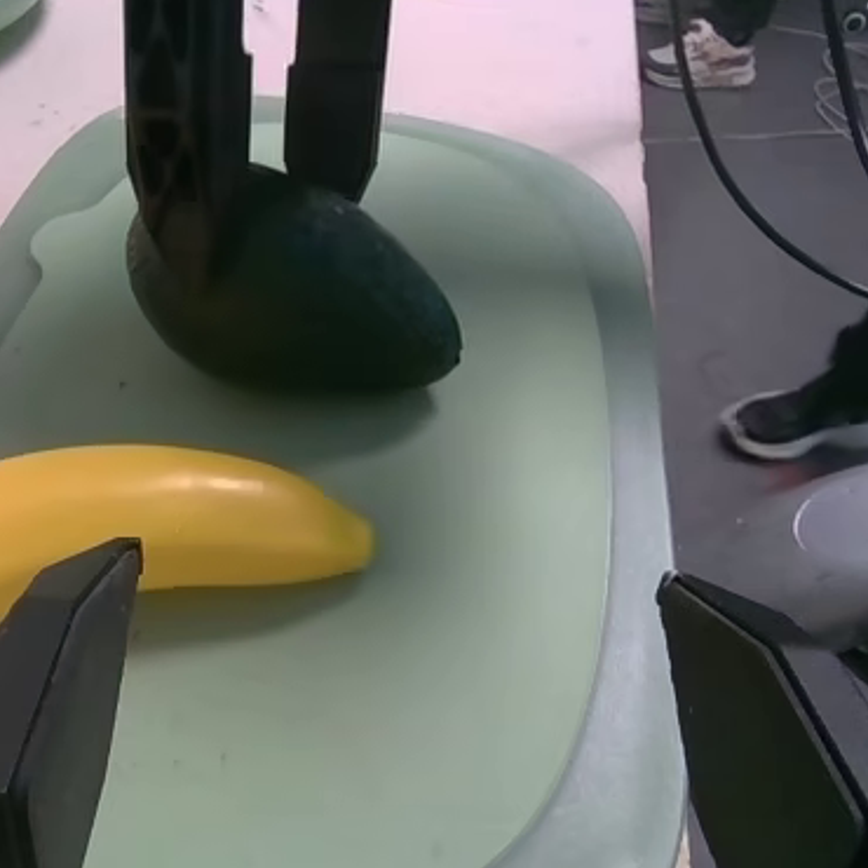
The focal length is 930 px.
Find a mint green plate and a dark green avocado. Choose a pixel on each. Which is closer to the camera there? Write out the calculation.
Mint green plate: at (388, 770), depth ≈ 20.5 cm
Dark green avocado: at (315, 303), depth ≈ 24.7 cm
Comparison: 20.5 < 24.7
Closer to the camera: mint green plate
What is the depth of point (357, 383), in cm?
26.7
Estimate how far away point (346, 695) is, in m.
0.21
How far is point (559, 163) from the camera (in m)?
0.36
